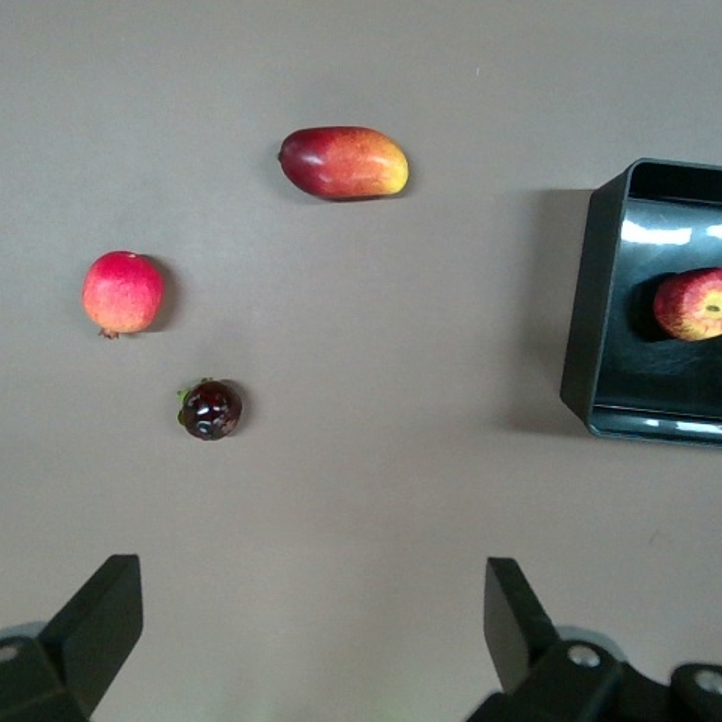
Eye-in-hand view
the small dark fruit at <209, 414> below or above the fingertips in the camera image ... above
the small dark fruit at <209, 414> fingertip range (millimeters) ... 436
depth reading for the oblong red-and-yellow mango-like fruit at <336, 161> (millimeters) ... 535
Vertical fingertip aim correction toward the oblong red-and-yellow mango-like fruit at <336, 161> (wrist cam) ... up
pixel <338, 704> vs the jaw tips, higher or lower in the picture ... lower
